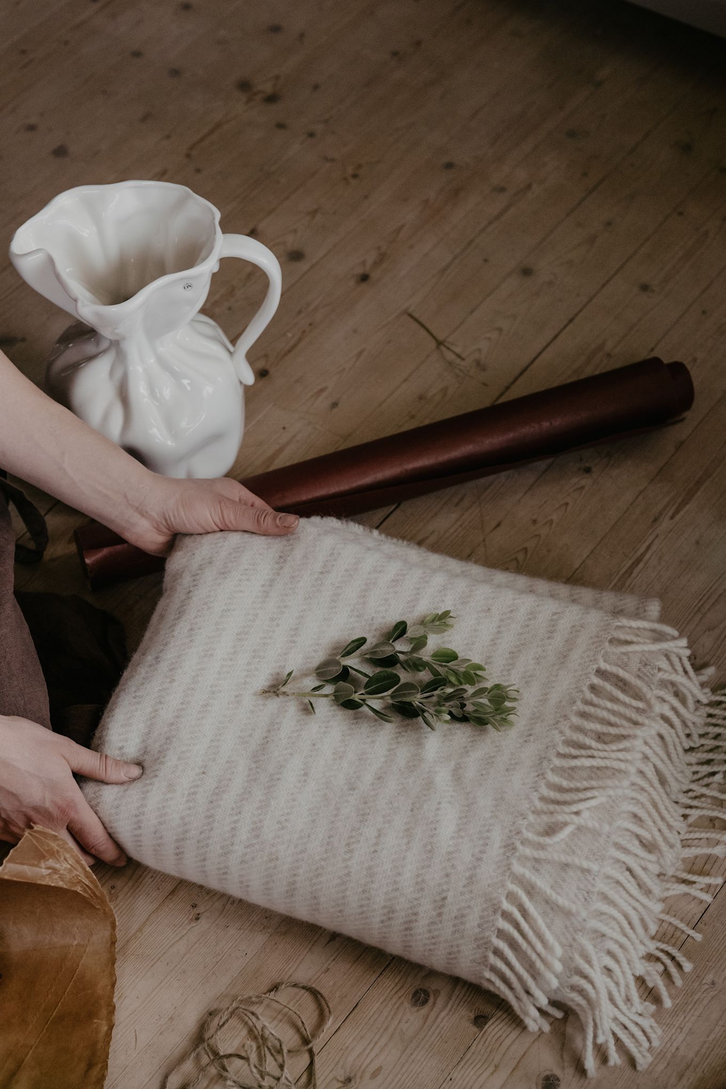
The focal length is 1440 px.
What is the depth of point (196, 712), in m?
0.94
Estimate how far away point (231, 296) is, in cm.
127.1
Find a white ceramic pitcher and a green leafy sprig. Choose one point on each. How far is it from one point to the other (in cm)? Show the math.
White ceramic pitcher: at (145, 319), depth ~ 99.1 cm
Green leafy sprig: at (406, 693), depth ~ 93.2 cm
Gap across the image ~ 30.8 cm
Depth gap = 99.1 - 93.2 = 5.9 cm
Distance = sqrt(gap across the image**2 + depth gap**2) = sqrt(30.8**2 + 5.9**2) = 31.4 cm
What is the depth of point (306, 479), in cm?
109.4
